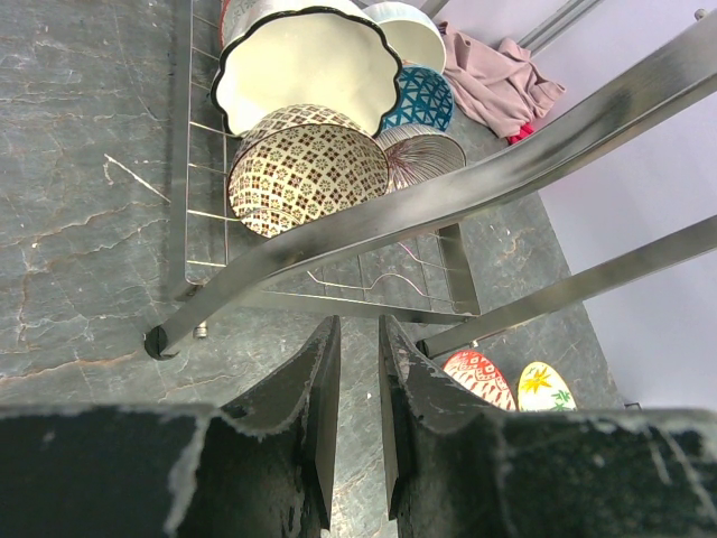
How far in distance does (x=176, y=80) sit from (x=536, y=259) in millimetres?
589

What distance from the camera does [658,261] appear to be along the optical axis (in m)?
0.23

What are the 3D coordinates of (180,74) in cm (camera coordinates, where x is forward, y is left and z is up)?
(39.2, 16.6, 17.5)

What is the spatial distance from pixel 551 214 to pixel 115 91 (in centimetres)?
78.3

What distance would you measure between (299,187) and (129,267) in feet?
0.42

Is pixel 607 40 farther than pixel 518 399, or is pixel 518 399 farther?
pixel 607 40

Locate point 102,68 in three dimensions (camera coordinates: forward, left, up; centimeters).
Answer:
(34.2, 20.8, 15.8)

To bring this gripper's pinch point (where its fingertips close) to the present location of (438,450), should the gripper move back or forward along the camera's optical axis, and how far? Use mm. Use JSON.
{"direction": "back", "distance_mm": 103}

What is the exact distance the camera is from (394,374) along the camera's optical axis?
0.10 metres

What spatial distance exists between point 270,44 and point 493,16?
67.1cm

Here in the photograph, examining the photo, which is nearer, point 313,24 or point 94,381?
point 94,381

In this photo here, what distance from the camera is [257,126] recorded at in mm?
305

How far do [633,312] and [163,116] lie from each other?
2.592 ft

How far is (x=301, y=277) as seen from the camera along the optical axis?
39.4 centimetres

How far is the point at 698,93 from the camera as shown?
0.421ft

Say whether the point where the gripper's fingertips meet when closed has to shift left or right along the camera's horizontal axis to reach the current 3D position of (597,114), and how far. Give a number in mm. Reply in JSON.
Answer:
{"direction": "right", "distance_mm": 80}

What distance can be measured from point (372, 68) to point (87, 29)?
232mm

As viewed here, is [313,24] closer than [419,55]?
Yes

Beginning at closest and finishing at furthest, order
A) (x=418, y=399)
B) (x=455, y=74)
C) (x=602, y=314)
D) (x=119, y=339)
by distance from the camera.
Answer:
(x=418, y=399) < (x=119, y=339) < (x=455, y=74) < (x=602, y=314)

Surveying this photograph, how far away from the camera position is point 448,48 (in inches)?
29.77

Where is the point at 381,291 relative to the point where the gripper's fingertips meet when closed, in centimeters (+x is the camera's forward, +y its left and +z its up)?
(30.4, -2.0, -0.5)

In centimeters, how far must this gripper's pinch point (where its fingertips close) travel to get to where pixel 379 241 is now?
4.6

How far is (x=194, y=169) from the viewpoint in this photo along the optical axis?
0.36 m

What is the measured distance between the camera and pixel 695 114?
70.9 cm

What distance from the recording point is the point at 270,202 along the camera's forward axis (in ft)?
1.03

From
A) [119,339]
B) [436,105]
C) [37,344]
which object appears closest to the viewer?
[37,344]

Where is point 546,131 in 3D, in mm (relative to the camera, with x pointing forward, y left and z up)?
(155, -65, 49)
